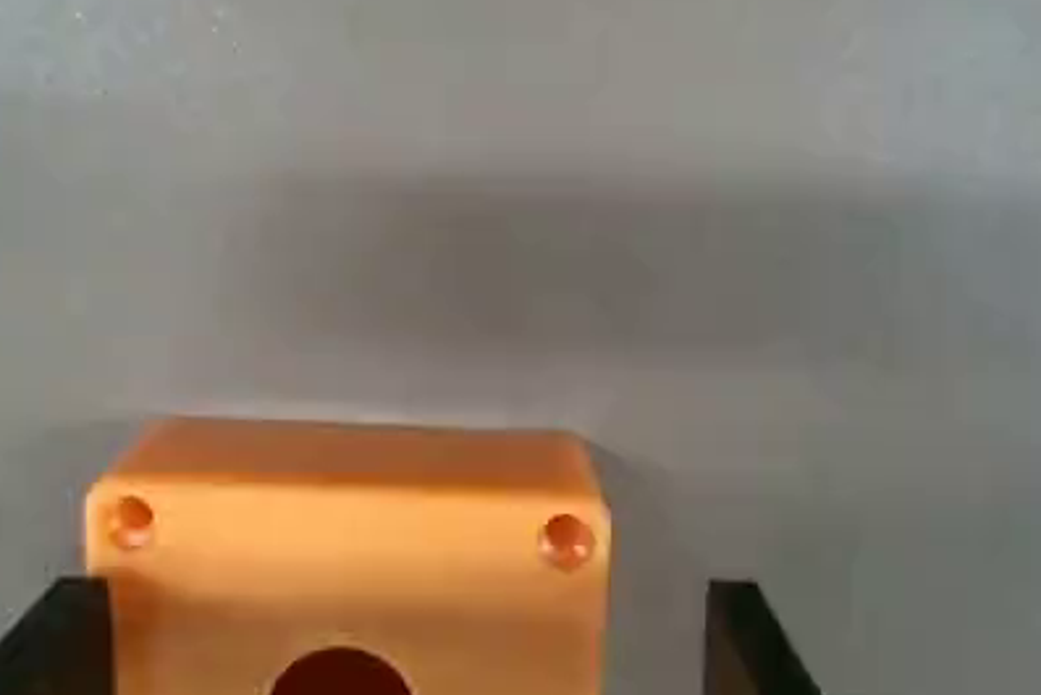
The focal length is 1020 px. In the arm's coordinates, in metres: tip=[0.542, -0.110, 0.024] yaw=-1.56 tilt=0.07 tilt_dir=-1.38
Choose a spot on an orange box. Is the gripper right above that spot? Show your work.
Orange box: at (363, 607)
Going straight down, the gripper lands at: (414, 596)
Error right in the image ≈ -0.008 m
Error up in the image ≈ 0.001 m
Image right, in the arm's axes = (cos(yaw), sin(yaw)) = (cos(-1.56), sin(-1.56)) = (0.011, -1.000)
Image up, in the arm's axes = (-sin(yaw), cos(yaw)) = (1.000, 0.011)
Move = error right × image right + error up × image up = -0.008 × (0.011, -1.000) + 0.001 × (1.000, 0.011) = (0.001, 0.008) m
Goal = tip + move = (0.542, -0.110) + (0.001, 0.008) = (0.543, -0.102) m
Distance to move = √(0.001² + 0.008²) = 0.008 m
Lined up (within 0.02 m)? 0.008 < 0.02, so yes
